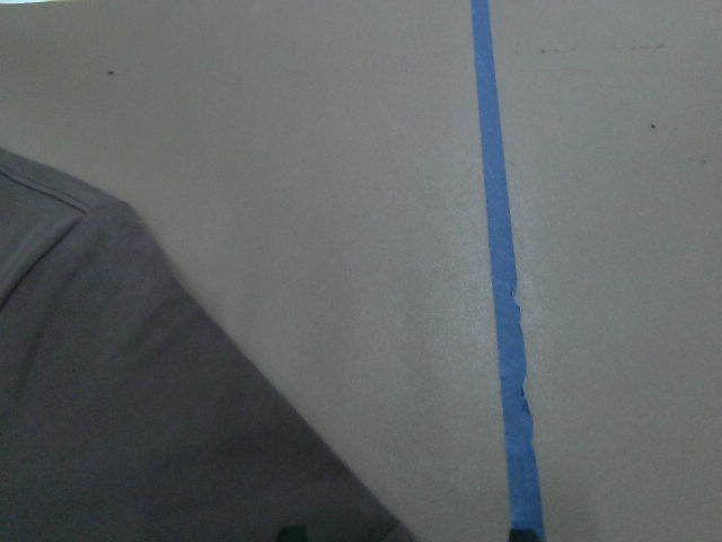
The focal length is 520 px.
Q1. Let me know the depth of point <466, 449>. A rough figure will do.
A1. 7 in

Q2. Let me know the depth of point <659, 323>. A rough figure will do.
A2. 8 in

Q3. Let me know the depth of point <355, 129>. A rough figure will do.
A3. 11 in

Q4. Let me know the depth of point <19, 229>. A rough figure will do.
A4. 10 in

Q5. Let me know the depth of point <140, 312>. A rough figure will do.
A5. 9 in

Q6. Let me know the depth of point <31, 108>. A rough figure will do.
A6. 12 in

